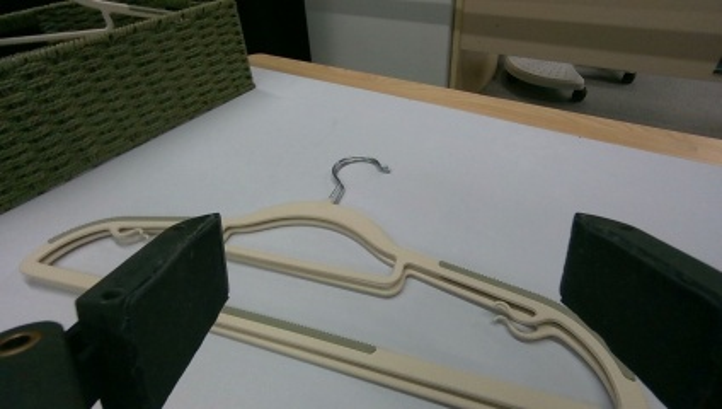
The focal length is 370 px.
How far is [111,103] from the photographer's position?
0.393 m

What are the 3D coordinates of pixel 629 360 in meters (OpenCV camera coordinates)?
(0.055, 0.032, 0.075)

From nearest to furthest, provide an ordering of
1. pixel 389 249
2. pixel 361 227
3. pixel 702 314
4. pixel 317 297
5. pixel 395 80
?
pixel 702 314 → pixel 317 297 → pixel 389 249 → pixel 361 227 → pixel 395 80

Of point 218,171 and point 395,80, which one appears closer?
point 218,171

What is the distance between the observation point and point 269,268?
0.274 meters

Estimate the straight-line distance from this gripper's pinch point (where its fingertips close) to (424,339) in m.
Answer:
0.135

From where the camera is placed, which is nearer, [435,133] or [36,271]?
[36,271]

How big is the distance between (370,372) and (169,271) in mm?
167

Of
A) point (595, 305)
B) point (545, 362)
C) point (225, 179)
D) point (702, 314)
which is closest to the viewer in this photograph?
point (702, 314)

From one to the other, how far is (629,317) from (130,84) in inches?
18.66

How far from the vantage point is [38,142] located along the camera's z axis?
352 millimetres

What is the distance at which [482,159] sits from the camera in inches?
14.16

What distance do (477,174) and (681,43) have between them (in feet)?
3.851

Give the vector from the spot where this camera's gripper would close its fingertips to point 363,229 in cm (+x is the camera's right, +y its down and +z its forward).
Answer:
(-0.6, 1.3, 18.3)

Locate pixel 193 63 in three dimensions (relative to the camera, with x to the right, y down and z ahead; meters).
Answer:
(-0.205, -0.172, 0.452)

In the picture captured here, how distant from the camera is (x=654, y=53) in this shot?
1.110 m

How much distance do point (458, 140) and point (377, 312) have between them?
0.223 m

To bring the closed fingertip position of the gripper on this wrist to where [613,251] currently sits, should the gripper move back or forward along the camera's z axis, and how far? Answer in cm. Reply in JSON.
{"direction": "back", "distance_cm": 3.5}

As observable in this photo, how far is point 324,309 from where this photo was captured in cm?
24.2

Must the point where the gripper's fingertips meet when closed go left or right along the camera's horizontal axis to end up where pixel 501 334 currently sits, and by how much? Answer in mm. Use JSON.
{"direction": "right", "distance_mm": 75}

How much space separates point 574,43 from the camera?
121.6 centimetres

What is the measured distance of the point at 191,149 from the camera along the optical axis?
417 millimetres

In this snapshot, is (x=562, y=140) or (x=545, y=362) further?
(x=562, y=140)

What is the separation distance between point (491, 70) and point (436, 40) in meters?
0.579

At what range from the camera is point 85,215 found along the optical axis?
1.109ft

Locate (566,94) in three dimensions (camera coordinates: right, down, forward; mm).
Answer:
(970, -516, 1735)

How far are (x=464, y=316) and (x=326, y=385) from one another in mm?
93
